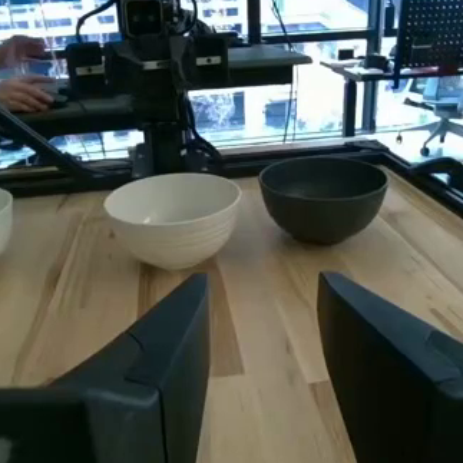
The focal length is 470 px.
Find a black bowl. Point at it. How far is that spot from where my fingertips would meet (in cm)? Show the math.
Where the fingertips would meet: at (270, 290), depth ≈ 10.9 cm
Black bowl: at (304, 204), depth ≈ 50.1 cm
Ahead = object depth − fingertip depth = 50.1 − 10.9 = 39.2 cm
Right of the fingertips ≈ 7.4 cm
Down from the fingertips ≈ -2.6 cm
Straight-line distance = √(ahead² + right² + down²) = √(39.2² + 7.4² + (-2.6)²) = 40.0 cm
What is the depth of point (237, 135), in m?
3.463
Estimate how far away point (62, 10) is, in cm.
331.2
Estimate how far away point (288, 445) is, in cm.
30.5
